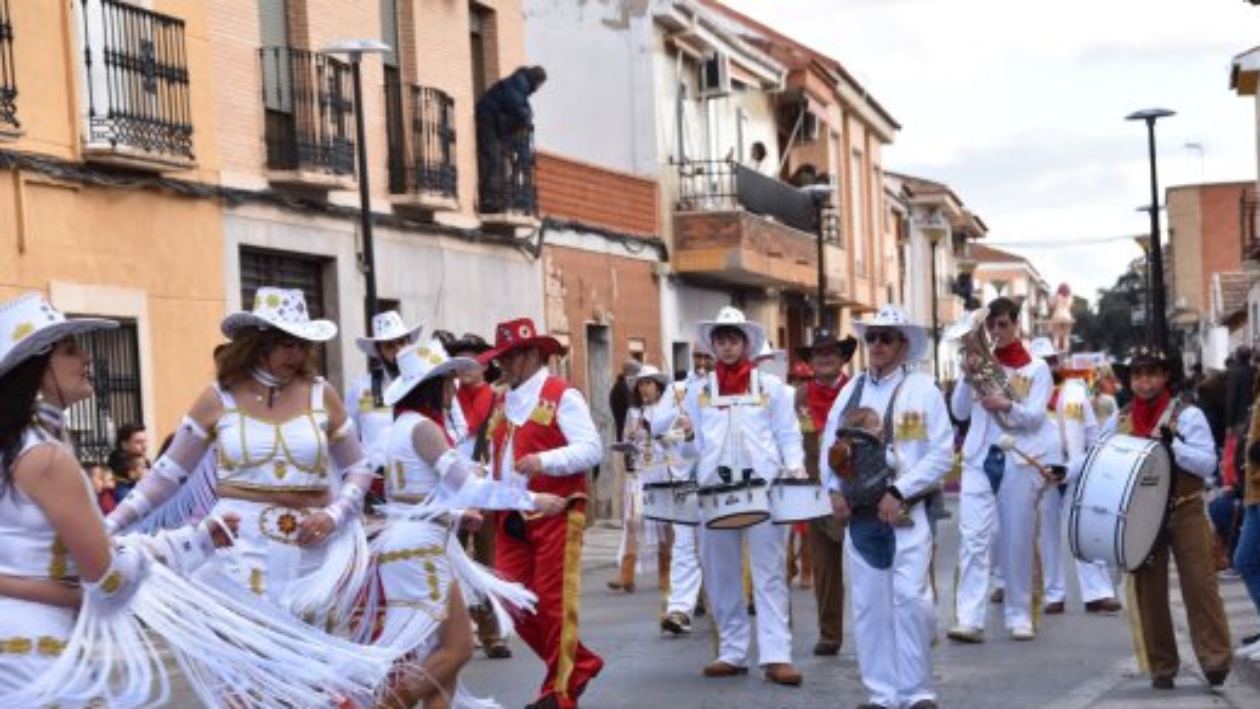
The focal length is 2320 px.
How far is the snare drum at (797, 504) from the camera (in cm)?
1221.1
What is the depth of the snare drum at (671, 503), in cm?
1270.3
